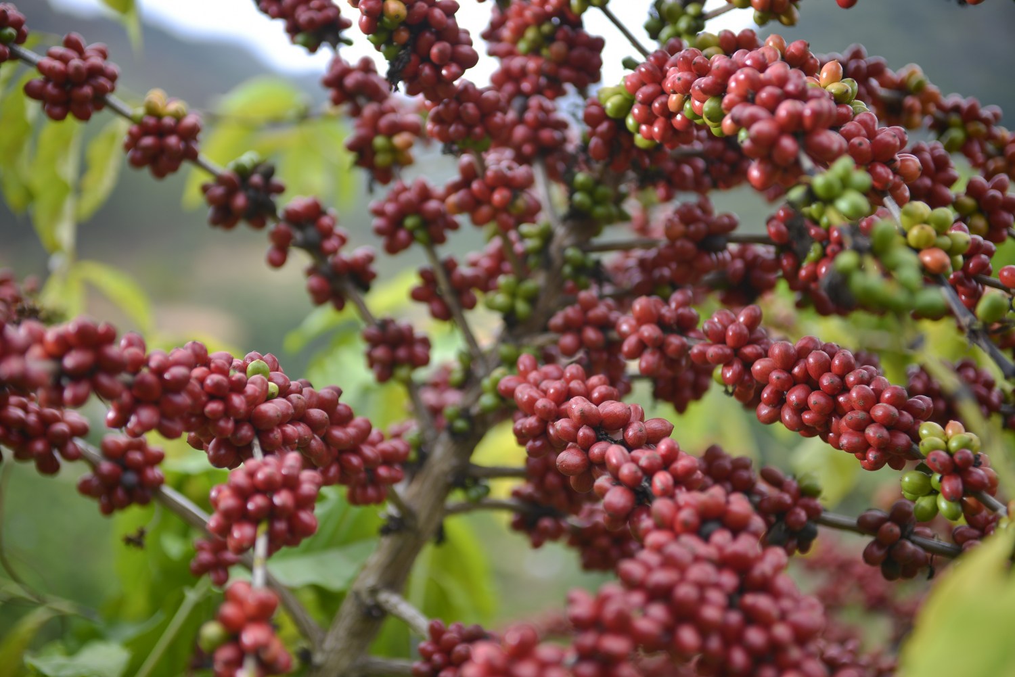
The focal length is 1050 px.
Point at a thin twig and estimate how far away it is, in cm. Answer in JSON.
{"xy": [115, 107], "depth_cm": 65.2}
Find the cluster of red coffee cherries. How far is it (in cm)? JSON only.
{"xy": [266, 504], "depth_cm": 48.7}
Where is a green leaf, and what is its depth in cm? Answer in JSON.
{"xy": [56, 184], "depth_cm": 86.3}
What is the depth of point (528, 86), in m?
0.704
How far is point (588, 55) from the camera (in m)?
0.678
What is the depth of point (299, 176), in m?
1.123
